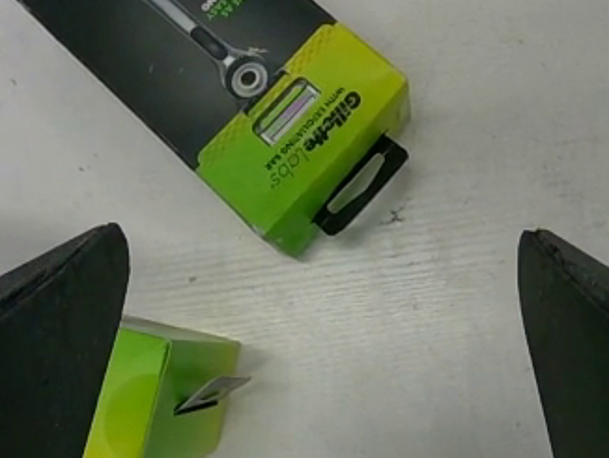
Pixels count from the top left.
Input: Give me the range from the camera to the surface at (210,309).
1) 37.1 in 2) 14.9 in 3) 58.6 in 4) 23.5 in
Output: 2) 14.9 in
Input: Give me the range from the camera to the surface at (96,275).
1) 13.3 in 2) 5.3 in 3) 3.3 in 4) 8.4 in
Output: 2) 5.3 in
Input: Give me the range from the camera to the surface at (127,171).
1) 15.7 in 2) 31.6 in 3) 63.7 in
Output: 1) 15.7 in
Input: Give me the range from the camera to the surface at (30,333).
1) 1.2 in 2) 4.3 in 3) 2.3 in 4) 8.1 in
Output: 2) 4.3 in
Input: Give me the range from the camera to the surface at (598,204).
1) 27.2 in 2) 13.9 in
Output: 2) 13.9 in
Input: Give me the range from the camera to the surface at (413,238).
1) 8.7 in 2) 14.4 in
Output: 2) 14.4 in
